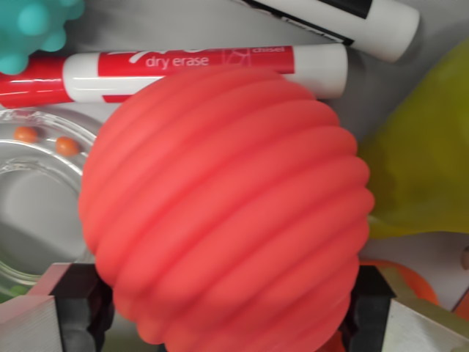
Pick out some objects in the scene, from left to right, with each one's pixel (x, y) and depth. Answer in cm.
teal bumpy ball: [27, 26]; 9.4 cm
orange plastic object: [29, 135]; 13.1 cm
clear plastic ring rattle: [52, 148]; 13.2 cm
orange plastic object: [67, 147]; 13.3 cm
red dry erase marker: [113, 77]; 12.1 cm
orange plastic object: [226, 209]; 7.1 cm
yellow-green plastic object: [418, 162]; 10.9 cm
orange plastic object: [423, 290]; 13.0 cm

